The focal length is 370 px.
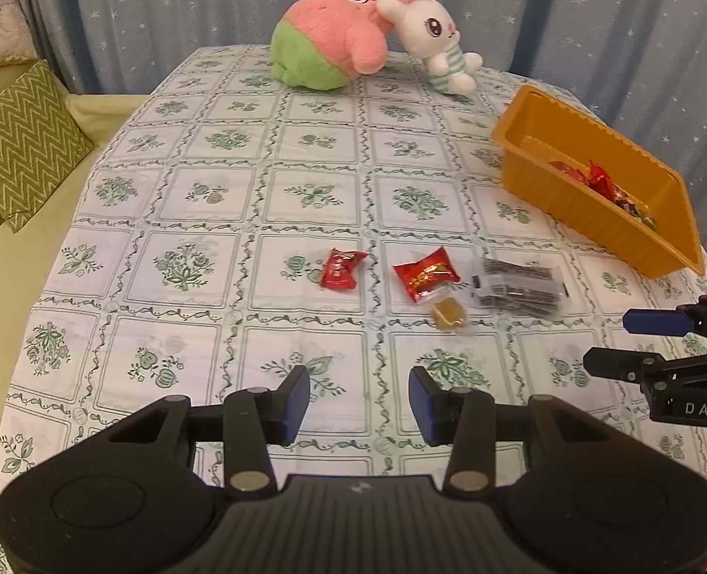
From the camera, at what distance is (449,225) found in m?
0.331

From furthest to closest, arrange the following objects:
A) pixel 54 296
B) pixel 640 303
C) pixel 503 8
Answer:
pixel 503 8 → pixel 640 303 → pixel 54 296

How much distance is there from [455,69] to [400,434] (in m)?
0.488

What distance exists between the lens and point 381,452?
0.687 feet

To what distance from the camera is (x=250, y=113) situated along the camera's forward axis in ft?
1.352

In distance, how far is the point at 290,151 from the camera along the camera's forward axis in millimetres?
368

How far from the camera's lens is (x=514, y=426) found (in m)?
0.086

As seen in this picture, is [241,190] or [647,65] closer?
[241,190]

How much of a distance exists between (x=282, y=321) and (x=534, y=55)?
0.810 meters

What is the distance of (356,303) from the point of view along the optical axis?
0.890ft

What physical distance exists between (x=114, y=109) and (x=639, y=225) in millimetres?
1140

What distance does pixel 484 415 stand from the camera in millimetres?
83

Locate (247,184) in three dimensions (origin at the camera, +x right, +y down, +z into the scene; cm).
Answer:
(-10.0, -9.6, 33.5)

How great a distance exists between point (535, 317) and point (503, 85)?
20.23 inches

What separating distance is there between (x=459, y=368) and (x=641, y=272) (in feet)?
0.868

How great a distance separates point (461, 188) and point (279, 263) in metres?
0.200

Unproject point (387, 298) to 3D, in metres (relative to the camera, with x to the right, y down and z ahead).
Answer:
(0.025, 0.009, 0.277)

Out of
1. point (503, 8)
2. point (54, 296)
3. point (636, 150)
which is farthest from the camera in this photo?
point (503, 8)

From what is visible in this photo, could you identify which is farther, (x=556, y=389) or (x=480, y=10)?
(x=480, y=10)

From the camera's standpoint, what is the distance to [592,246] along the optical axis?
339 mm

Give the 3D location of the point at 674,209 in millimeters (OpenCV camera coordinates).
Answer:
(411, -98, 341)

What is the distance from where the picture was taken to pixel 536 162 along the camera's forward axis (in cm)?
30.0

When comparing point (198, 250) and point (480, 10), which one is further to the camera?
point (480, 10)
